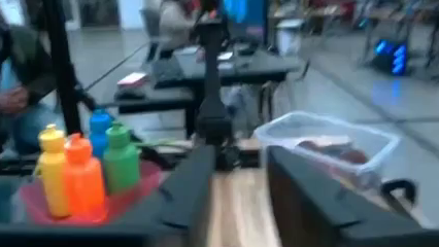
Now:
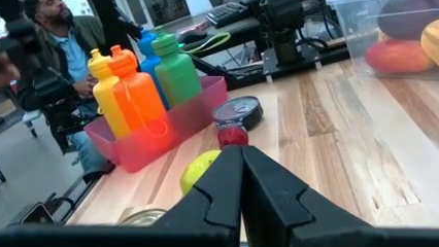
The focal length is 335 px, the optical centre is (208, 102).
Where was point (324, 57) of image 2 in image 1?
[242, 162]
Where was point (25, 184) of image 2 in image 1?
out of view
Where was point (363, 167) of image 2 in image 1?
out of view
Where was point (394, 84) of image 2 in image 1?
hidden
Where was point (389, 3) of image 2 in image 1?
[296, 156]
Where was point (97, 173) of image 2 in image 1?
hidden
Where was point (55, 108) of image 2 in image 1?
out of view
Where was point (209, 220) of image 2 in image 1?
on the gripper
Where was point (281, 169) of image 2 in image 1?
on the gripper
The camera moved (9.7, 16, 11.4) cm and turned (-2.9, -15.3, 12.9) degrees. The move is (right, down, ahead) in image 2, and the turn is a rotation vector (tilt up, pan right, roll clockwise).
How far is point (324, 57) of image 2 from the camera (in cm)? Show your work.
In image 1: (242, 162)
Lens distortion: small
With the camera's turn undone = (242, 162) rotated by (2.9, 15.3, -12.9) degrees = (348, 128)
Parallax in y = 128 - 57 = 71 px
Pixels from centre = 128 - 102 = 26 px
Depth = (focal length * move down - pixels from centre * move ahead) / parallax = (335 * 16 - 26 * 11.4) / 71 = (5360 - 296.4) / 71 = 5063.6 / 71 = 71.3 cm
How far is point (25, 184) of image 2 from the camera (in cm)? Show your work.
In image 1: out of view, so can't triangulate
Depth by eye ≈ 292.7 cm
